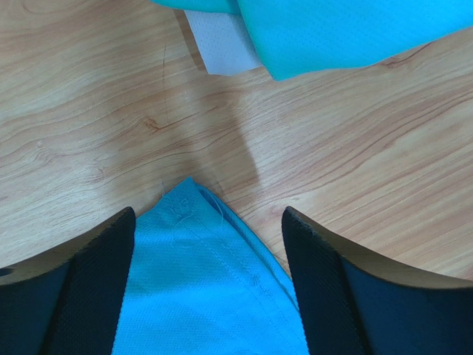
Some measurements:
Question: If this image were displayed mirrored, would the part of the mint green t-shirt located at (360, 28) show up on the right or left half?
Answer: Left

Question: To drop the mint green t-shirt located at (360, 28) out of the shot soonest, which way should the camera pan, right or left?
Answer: Left

